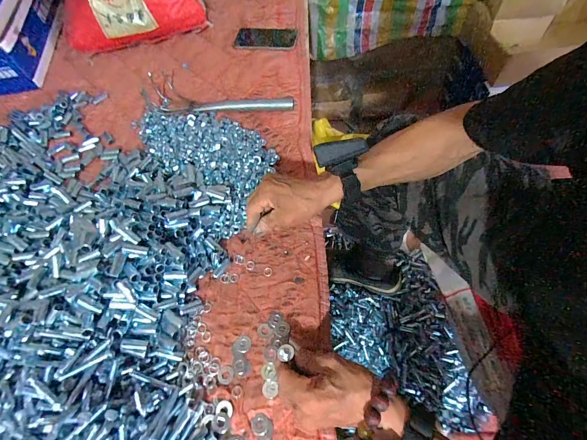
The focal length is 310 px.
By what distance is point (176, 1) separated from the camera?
2.338ft

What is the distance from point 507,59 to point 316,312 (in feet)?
3.617

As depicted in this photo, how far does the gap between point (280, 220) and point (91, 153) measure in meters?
0.425

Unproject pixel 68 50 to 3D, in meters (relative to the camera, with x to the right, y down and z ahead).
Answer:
(-0.534, -0.401, 0.725)

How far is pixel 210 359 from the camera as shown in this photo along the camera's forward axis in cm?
41.4

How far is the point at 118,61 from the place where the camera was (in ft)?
2.378

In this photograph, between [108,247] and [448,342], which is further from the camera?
[448,342]

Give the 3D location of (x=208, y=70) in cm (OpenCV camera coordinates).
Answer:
(-19.9, -35.3, 72.2)

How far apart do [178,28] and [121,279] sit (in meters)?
0.630

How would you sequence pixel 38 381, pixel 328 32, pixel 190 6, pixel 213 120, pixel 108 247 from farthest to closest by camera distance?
1. pixel 328 32
2. pixel 190 6
3. pixel 213 120
4. pixel 108 247
5. pixel 38 381

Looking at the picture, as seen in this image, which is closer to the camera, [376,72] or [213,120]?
[213,120]

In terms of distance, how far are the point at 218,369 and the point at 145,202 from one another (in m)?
0.272

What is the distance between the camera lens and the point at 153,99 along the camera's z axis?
649 millimetres

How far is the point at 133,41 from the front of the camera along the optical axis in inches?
28.29

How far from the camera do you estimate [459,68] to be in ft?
3.513

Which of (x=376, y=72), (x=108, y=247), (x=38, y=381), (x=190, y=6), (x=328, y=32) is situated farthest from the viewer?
(x=376, y=72)

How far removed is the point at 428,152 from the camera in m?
0.413

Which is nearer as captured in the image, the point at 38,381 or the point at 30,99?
the point at 38,381

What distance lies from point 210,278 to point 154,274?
81 millimetres

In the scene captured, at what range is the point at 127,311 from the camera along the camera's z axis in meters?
0.410

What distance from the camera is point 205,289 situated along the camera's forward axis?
464 mm

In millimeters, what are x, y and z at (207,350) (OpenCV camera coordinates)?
(-118, 179, 421)

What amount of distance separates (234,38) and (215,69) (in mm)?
107
